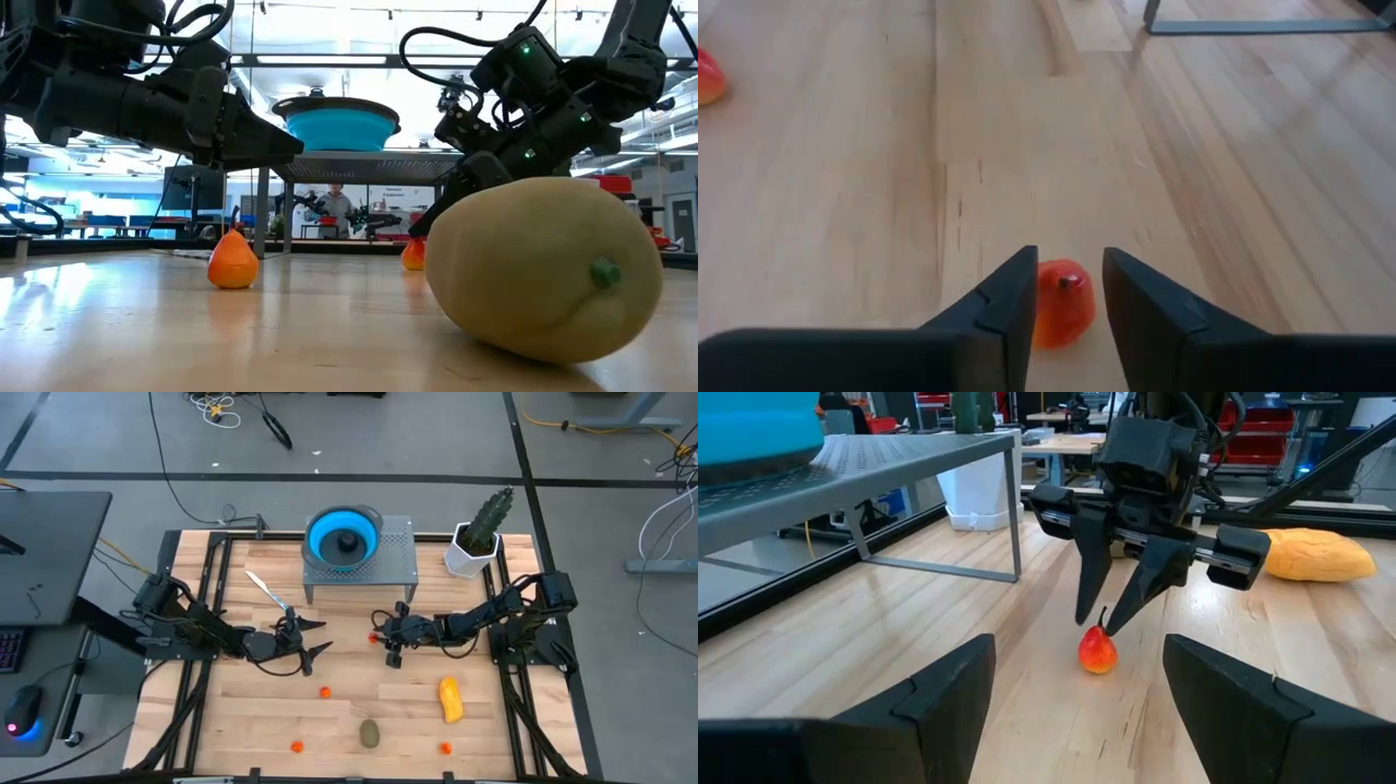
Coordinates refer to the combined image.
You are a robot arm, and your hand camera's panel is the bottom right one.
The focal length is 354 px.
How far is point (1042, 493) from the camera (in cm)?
28.5
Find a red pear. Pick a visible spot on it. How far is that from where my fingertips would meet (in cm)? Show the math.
Where the fingertips would meet: pixel (1082, 653), depth ≈ 11.0 cm
Red pear: pixel (1098, 651), depth ≈ 25.7 cm
Forward = object depth - fingertip depth = 25.7 - 11.0 = 14.7 cm
Right of the fingertips ≈ 2.5 cm
Down from the fingertips ≈ 2.5 cm
Distance = √(forward² + right² + down²) = √(14.7² + 2.5² + 2.5²) = 15.1 cm
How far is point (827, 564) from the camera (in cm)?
42.4
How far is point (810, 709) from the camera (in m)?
0.242
